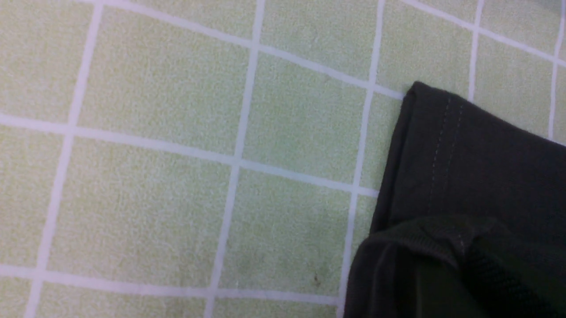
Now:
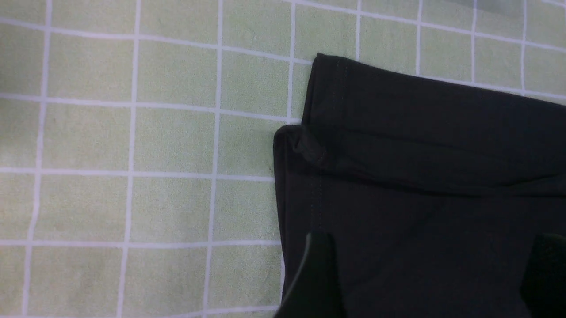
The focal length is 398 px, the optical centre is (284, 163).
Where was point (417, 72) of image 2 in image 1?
[550, 135]
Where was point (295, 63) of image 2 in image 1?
[376, 94]
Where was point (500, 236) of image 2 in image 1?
out of view
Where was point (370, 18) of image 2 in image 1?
[491, 41]
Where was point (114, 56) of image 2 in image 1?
[47, 30]
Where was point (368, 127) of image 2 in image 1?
[482, 217]
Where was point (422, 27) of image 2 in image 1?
[559, 67]
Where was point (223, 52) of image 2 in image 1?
[261, 55]
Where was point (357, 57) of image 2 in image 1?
[470, 98]
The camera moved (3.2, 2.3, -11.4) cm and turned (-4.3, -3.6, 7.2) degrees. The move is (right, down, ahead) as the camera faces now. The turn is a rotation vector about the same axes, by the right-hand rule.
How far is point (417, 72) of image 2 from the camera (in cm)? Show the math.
Same point in image 1: (550, 135)
Lens distortion: small
Without the rotation = (550, 135) rotated by (4.3, 3.6, -7.2) degrees = (583, 66)
Disparity in x = 583 - 417 = 166 px
Pixels from centre = 583 - 284 = 299 px
Depth = (focal length * move right - pixels from centre * move ahead) / disparity = (398 * 3.2 - 299 * (-11.4)) / 166 = (1273.6 - (-3408.6)) / 166 = 4682.2 / 166 = 28.2 cm
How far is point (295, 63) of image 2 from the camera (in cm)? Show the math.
Same point in image 1: (376, 94)
Lens distortion: small
Without the rotation = (376, 94) rotated by (4.3, 3.6, -7.2) degrees = (393, 48)
Disparity in x = 393 - 295 = 98 px
Pixels from centre = 393 - 284 = 109 px
Depth = (focal length * move right - pixels from centre * move ahead) / disparity = (398 * 3.2 - 109 * (-11.4)) / 98 = (1273.6 - (-1242.6)) / 98 = 2516.2 / 98 = 25.7 cm
